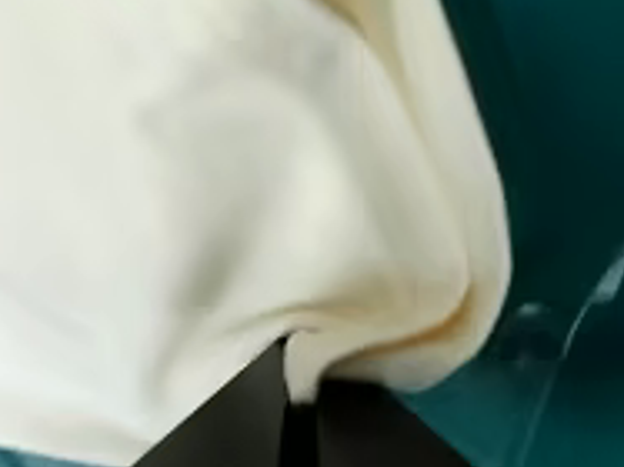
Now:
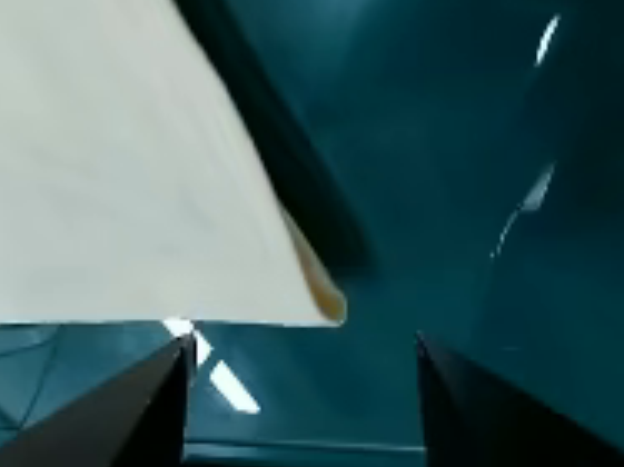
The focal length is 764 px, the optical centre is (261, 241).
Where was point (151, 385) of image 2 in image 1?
on the gripper
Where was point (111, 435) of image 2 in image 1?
on the gripper
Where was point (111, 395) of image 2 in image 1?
on the gripper
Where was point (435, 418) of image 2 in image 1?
on the gripper
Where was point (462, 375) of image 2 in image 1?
on the gripper
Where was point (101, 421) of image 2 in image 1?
on the gripper
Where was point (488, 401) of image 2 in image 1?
on the gripper
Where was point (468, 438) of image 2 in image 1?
on the gripper
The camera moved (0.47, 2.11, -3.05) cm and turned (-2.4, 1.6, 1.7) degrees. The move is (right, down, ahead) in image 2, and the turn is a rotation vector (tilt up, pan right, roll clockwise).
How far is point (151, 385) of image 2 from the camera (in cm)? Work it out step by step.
Same point in image 1: it moves with the camera, so can't triangulate
Depth by eye ≈ 13.7 cm
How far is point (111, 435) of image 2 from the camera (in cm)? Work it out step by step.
Same point in image 1: it moves with the camera, so can't triangulate
Depth by eye ≈ 11.7 cm
